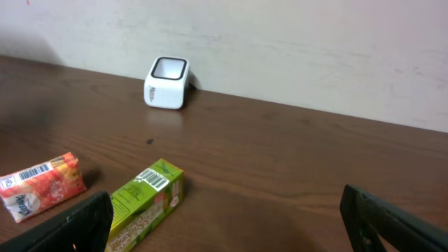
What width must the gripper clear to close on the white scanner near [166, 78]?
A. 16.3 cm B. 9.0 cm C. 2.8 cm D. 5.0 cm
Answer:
B. 9.0 cm
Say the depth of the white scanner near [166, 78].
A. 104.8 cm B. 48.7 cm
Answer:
B. 48.7 cm
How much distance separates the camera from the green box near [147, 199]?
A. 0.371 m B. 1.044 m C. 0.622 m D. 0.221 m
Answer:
D. 0.221 m
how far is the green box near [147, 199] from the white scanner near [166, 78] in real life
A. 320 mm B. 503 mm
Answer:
A. 320 mm
